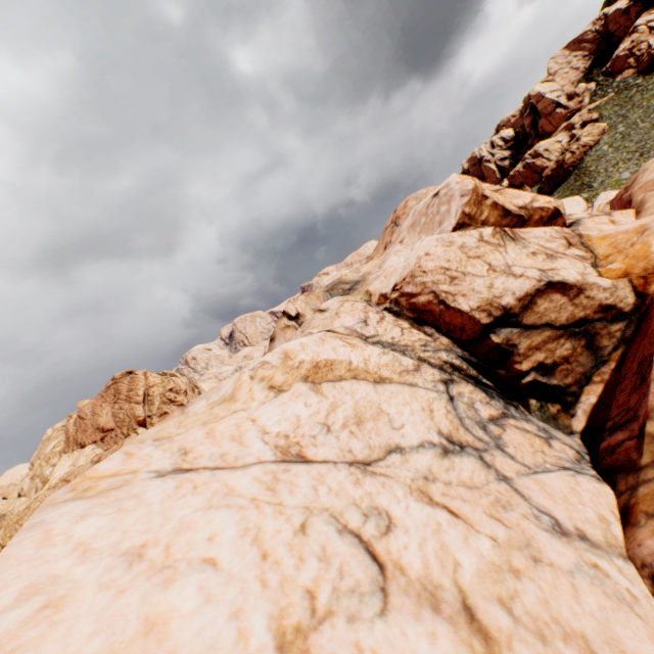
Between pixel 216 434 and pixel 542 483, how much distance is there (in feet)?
26.6

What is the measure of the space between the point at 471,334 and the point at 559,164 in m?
59.8

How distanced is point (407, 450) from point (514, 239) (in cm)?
1054

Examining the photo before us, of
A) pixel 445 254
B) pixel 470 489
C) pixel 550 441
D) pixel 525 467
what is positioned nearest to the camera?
pixel 470 489

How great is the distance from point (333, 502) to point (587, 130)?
74.5 metres

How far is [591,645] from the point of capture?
15.1 ft

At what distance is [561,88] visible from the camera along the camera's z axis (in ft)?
210

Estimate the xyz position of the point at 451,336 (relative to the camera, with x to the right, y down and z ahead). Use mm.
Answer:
(4957, 388, 13055)

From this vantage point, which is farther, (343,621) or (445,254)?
(445,254)

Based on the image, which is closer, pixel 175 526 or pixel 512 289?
pixel 175 526

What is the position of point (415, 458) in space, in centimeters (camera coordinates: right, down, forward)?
(224, 333, 830)

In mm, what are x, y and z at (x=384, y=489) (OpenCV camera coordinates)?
(1235, 3487, 6996)

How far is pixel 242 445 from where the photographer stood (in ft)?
25.4

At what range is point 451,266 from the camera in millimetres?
13148

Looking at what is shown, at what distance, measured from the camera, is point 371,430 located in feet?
28.9

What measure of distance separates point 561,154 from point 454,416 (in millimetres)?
71966

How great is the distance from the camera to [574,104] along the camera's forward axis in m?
61.3

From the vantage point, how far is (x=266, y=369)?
1008cm

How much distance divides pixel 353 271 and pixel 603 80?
233ft

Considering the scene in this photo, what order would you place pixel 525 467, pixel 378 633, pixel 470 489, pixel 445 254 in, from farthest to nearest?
pixel 445 254 → pixel 525 467 → pixel 470 489 → pixel 378 633

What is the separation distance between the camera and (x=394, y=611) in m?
4.58

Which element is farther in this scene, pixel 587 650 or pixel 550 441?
pixel 550 441

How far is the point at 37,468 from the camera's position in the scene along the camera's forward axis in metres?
54.9
